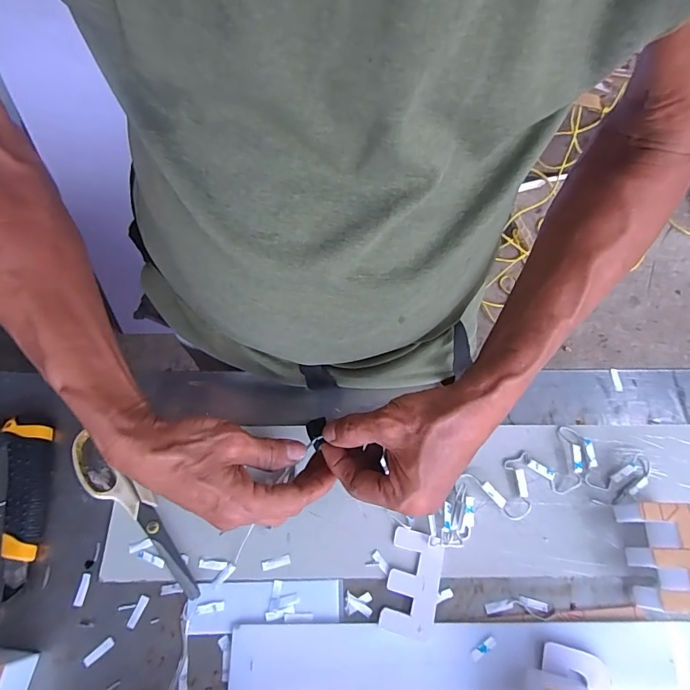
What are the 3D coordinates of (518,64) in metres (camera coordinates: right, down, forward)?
(0.074, -0.120, 0.186)

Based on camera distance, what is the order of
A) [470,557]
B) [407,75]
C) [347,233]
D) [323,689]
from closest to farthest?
[407,75] → [347,233] → [323,689] → [470,557]

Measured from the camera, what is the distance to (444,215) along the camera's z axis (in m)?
0.268

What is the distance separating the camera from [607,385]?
1.546 feet

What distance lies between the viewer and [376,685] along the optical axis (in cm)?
35.9

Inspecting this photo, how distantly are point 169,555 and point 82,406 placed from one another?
0.190 meters

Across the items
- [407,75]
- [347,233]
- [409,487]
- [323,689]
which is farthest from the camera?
[323,689]

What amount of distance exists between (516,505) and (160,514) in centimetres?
33.6

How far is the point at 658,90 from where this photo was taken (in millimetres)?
254

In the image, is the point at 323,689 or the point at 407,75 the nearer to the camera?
the point at 407,75

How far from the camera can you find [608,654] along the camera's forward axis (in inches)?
14.17

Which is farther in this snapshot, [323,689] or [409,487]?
[323,689]

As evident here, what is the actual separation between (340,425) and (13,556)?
0.322m

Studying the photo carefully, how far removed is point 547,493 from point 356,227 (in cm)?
33.1

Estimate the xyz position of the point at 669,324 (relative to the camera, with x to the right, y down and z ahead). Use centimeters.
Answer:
(101.0, -6.3, 135.4)

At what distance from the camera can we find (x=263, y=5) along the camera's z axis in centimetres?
16.7

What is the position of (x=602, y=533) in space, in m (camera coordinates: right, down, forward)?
(0.242, 0.177, 0.408)

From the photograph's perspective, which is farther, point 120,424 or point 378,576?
point 378,576

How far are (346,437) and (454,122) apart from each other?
0.700 ft

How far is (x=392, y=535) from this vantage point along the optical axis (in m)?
0.401

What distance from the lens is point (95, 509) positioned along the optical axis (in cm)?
41.6

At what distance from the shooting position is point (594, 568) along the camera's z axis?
1.301 ft

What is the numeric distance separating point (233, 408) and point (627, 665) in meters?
0.417
